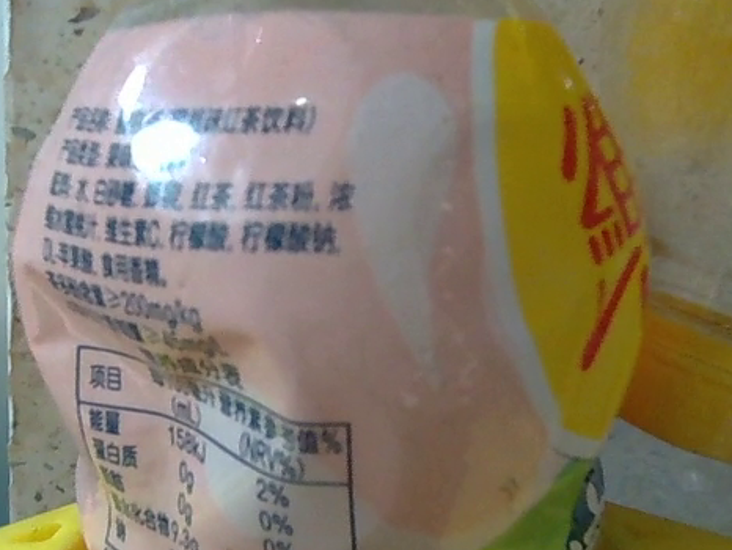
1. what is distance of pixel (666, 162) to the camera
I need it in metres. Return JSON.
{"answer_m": 0.116}
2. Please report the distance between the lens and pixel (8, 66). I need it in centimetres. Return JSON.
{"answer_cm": 9.0}
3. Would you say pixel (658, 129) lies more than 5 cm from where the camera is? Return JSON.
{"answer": true}
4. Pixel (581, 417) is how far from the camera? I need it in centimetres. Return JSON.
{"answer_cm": 6.1}
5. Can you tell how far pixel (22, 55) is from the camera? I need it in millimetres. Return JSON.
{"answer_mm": 90}
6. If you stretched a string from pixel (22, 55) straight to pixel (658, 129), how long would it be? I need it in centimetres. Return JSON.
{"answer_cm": 10.6}
